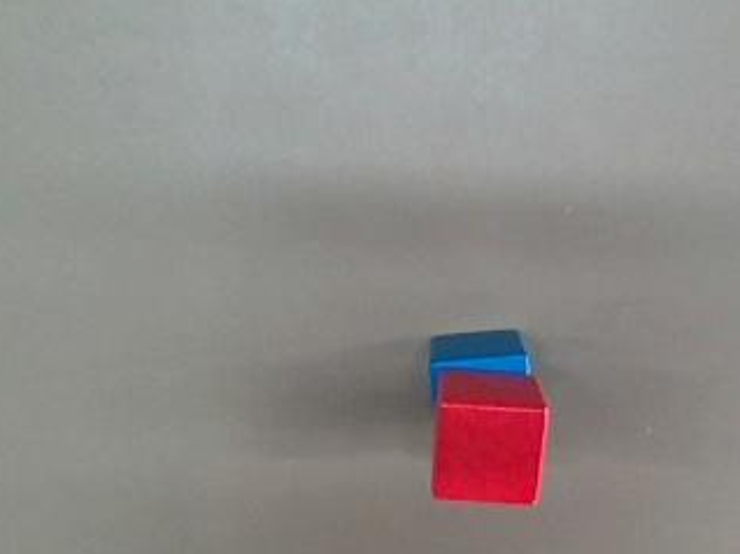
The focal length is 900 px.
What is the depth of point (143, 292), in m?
0.474
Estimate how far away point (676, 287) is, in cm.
48.7
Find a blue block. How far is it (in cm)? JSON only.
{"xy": [492, 352], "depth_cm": 45.4}
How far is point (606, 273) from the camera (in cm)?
48.3
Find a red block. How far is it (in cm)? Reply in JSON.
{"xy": [492, 413], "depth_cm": 40.0}
